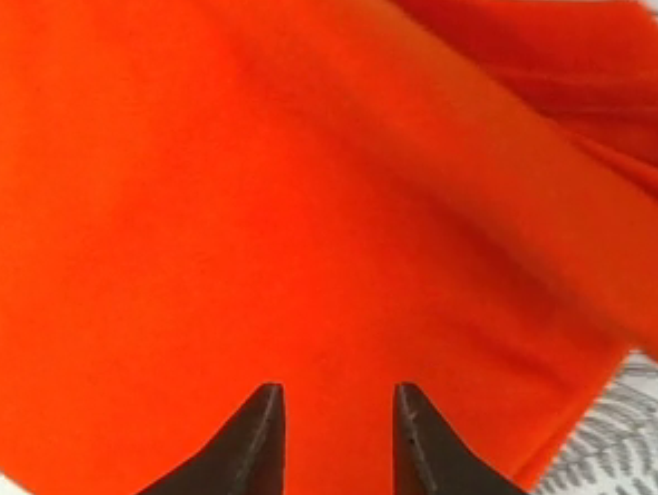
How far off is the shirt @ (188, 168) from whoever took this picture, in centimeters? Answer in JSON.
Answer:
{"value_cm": 22.4}
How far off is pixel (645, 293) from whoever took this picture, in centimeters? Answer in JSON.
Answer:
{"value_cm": 17.8}
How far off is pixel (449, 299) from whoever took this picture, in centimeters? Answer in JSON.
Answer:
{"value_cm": 21.4}
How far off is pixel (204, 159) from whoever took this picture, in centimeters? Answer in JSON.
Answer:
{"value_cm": 22.3}
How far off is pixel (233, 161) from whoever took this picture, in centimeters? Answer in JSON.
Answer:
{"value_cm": 22.2}
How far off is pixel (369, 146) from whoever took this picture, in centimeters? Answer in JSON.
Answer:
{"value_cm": 20.5}
